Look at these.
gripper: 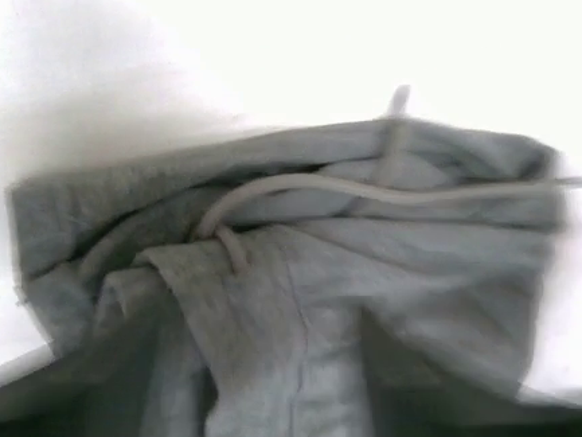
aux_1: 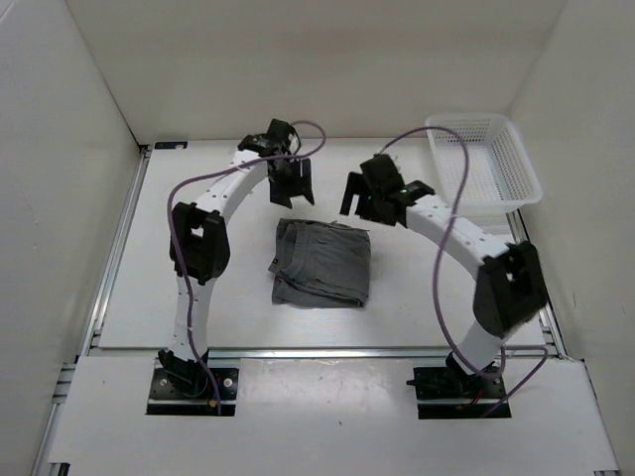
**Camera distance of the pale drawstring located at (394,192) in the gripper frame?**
23.7 cm

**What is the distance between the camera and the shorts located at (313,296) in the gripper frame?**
23.5 cm

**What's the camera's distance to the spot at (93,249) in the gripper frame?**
20.1 cm

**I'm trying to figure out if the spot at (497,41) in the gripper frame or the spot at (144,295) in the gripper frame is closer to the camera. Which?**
the spot at (144,295) in the gripper frame

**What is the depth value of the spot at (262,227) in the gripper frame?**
22.3 cm

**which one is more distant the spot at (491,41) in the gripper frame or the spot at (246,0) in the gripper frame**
the spot at (491,41) in the gripper frame

